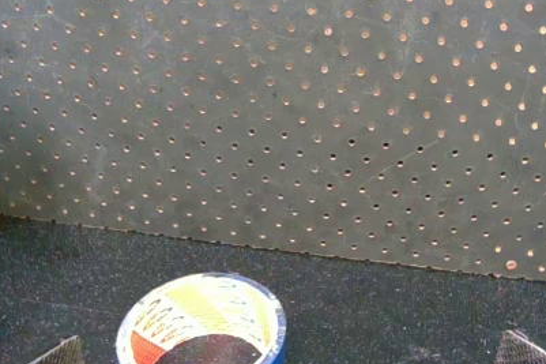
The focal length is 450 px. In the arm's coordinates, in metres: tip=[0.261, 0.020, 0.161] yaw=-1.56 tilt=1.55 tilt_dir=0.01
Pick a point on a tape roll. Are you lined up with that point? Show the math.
Tape roll: at (203, 355)
Where the gripper would land if it went straight down: below the image
Gap right in the image ~ -0.051 m
Gap up in the image ~ 0.130 m
Image right, in the arm's axes = (cos(yaw), sin(yaw)) = (cos(-1.56), sin(-1.56)) = (0.011, -1.000)
Image up, in the arm's axes = (-sin(yaw), cos(yaw)) = (1.000, 0.011)
Move = gap right * image right + gap up * image up = -0.051 * (0.011, -1.000) + 0.130 * (1.000, 0.011) = (0.129, 0.052) m
New position = tip + move = (0.261, 0.020) + (0.129, 0.052) = (0.390, 0.072) m
Length of the move = sqrt(0.129**2 + 0.052**2) = 0.139 m
Lined up (within 0.02 m)? 0.139 >= 0.02, so no
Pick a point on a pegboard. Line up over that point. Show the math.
Pegboard: at (405, 116)
Where the gripper would land if it went straight down: below the image
Gap right in the image ~ 0.079 m
Gap up in the image ~ 0.241 m
Image right, in the arm's axes = (cos(yaw), sin(yaw)) = (cos(-1.56), sin(-1.56)) = (0.011, -1.000)
Image up, in the arm's axes = (-sin(yaw), cos(yaw)) = (1.000, 0.011)
Move = gap right * image right + gap up * image up = 0.079 * (0.011, -1.000) + 0.241 * (1.000, 0.011) = (0.242, -0.076) m
New position = tip + move = (0.261, 0.020) + (0.242, -0.076) = (0.503, -0.056) m
Length of the move = sqrt(0.242**2 + (-0.076)**2) = 0.254 m
Already lined up (within 0.02 m)? 0.254 >= 0.02, so no
